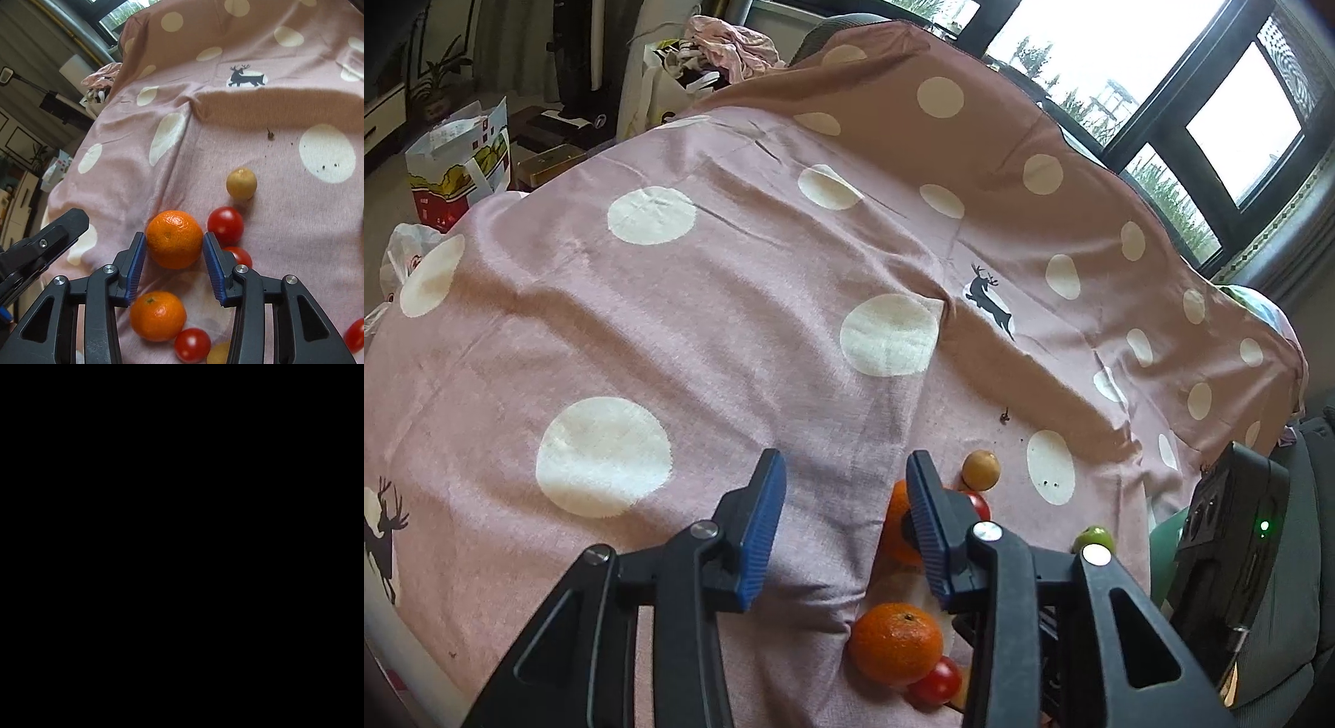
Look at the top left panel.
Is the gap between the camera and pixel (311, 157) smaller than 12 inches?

Yes

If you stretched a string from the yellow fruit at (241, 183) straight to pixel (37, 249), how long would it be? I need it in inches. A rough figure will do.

Roughly 6 inches

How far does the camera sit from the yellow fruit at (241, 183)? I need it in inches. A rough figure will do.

Roughly 5 inches

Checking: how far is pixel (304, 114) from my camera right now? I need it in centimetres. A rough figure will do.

Roughly 15 centimetres

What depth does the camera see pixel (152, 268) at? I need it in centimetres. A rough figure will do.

Roughly 13 centimetres

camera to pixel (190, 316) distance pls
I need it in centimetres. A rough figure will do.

Roughly 11 centimetres

